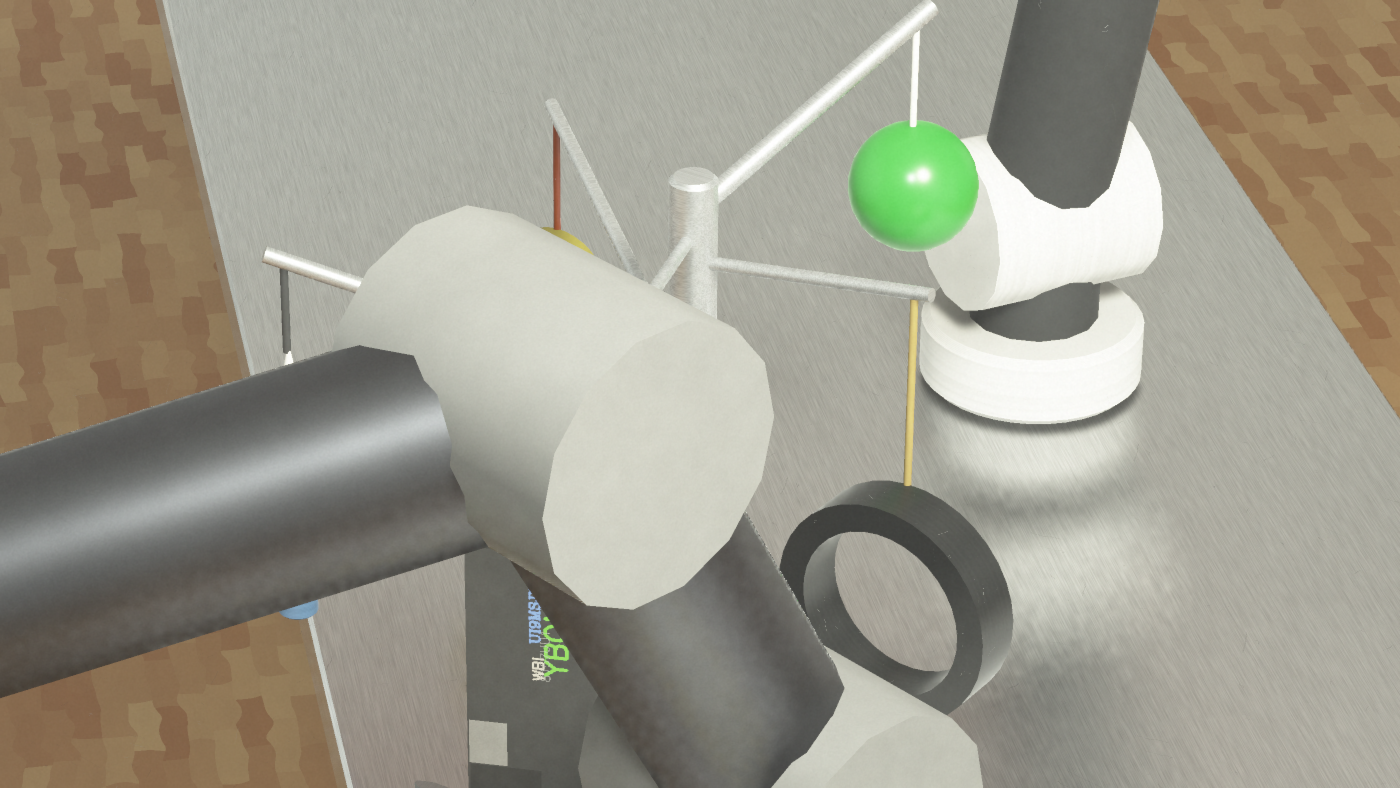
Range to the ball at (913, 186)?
approx. 191 cm
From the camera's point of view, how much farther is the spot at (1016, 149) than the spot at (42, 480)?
approx. 73 cm
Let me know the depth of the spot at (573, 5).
approx. 258 cm
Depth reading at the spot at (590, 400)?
approx. 134 cm
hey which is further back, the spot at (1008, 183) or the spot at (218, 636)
the spot at (218, 636)
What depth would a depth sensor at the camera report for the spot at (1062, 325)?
approx. 216 cm
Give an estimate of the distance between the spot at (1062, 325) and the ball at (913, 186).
approx. 26 cm
